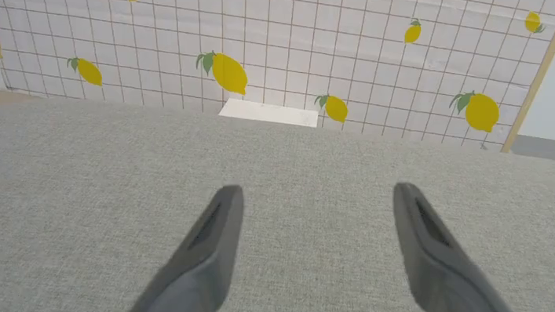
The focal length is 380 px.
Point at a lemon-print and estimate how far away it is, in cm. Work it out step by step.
Location: (229, 72)
Opposite edges: (204, 53), (245, 87)
Size in pixels = √((245 - 204)² + (87 - 53)²) = 53 px
True size ≈ 12.0 cm
Distance = focal length · true size / size in pixels = 380 · 12.0 / 53 = 86.0 cm
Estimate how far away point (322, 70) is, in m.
0.871
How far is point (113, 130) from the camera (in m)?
0.355
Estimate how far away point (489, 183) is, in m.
0.340
